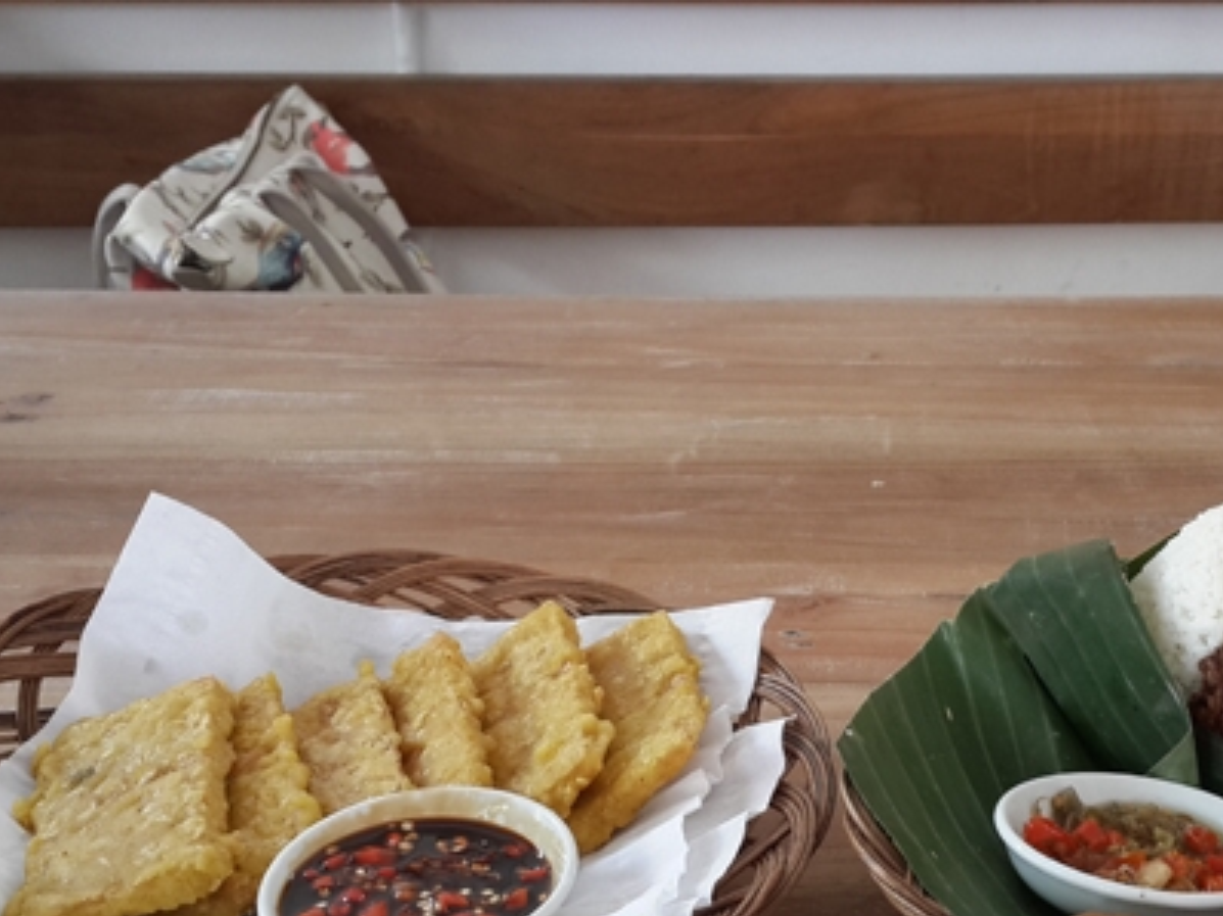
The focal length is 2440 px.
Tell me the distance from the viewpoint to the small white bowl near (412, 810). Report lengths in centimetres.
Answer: Close to 59.3 centimetres.
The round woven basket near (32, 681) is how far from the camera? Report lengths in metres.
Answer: It's 0.651 metres away.
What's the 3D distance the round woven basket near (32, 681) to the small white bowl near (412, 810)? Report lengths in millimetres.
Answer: Straight line: 129 millimetres.
